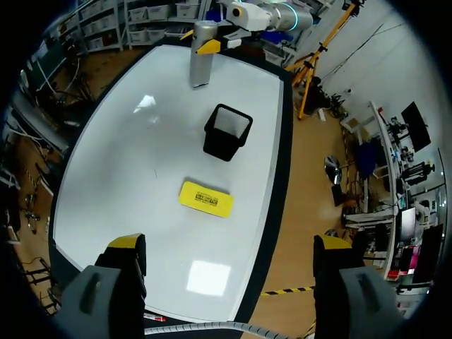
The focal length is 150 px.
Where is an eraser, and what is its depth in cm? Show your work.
Pixel: (205, 198)
Endpoints: (180, 191), (232, 207)
Size in the image = √((232 − 180)² + (207 − 191)²) = 54 px
Real size ≈ 11.1 cm
Distance from the camera = focal length × real size / size in the image = 150 × 11.1 / 54 = 30.8 cm
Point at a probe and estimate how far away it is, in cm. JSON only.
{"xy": [201, 63], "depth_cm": 26.6}
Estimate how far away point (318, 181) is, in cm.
140.3
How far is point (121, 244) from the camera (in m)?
0.06
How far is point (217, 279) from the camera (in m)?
0.28
